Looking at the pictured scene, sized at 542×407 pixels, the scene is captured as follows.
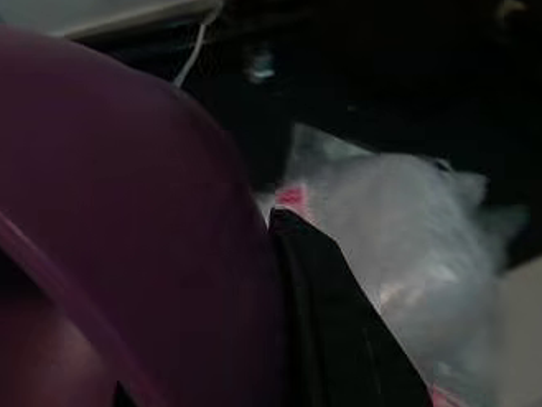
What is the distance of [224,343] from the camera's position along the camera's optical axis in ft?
0.224

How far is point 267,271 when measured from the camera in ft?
0.255

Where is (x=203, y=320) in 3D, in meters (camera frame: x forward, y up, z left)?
(0.066, -0.011, 0.007)

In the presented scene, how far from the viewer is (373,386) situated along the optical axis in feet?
0.238

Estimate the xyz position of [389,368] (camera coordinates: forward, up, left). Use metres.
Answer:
(0.086, -0.020, -0.014)

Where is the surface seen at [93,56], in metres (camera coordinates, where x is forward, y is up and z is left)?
(0.078, 0.018, 0.021)

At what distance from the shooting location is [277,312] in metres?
0.075

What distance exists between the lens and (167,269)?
6.4cm

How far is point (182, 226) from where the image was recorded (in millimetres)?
68

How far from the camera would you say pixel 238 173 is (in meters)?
0.088

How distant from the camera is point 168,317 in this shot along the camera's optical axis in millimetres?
62

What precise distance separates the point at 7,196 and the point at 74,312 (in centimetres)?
1.2

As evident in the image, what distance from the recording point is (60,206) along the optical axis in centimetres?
5.9
